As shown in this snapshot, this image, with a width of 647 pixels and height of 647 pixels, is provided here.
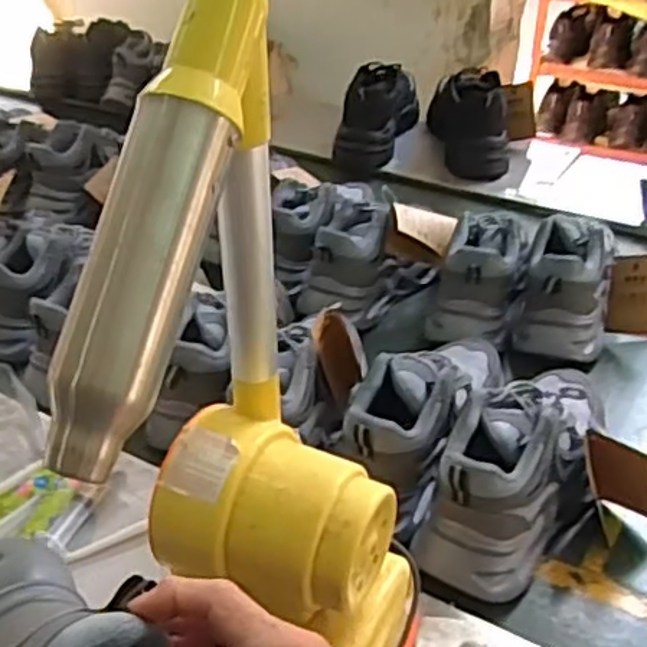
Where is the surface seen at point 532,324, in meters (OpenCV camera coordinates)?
(0.253, 0.003, 1.059)

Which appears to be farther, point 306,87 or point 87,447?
point 306,87

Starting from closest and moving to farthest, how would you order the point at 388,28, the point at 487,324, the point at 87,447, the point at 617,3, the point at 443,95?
the point at 87,447
the point at 487,324
the point at 443,95
the point at 388,28
the point at 617,3

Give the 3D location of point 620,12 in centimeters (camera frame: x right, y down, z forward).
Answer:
(85.8, -90.3, 257.5)

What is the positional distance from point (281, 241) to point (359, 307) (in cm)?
13.8

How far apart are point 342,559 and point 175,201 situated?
0.26 m

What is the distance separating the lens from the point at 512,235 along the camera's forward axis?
1131 mm

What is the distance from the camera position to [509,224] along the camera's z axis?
1145mm

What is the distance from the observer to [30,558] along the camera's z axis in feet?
1.44

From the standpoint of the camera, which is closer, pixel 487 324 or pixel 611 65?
pixel 487 324

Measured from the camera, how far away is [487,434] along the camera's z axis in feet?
2.60

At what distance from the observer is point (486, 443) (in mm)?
787

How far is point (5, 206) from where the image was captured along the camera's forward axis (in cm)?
127.7

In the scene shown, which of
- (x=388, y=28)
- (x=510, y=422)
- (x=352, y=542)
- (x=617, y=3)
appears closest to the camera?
(x=352, y=542)

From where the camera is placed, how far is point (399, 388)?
33.16 inches

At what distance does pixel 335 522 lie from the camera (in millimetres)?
554

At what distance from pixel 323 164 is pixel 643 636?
0.99 meters

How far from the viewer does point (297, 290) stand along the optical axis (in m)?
1.16

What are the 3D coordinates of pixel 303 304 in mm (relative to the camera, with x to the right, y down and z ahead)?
(-29, -25, 1152)

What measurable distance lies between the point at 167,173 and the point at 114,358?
100 millimetres

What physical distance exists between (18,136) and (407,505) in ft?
3.11

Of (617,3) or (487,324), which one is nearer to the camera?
(487,324)

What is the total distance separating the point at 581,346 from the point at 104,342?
752 mm
